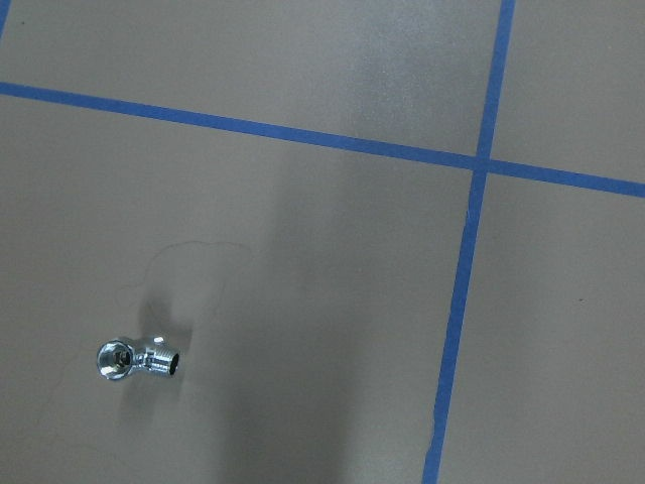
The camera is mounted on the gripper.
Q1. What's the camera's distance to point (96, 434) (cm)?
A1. 34.0 centimetres

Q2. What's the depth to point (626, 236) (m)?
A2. 0.331 metres

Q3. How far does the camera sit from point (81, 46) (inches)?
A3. 14.8 inches

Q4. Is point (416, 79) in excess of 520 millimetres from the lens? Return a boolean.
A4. false

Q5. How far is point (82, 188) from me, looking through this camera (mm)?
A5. 362 millimetres

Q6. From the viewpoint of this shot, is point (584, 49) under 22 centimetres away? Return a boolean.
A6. false

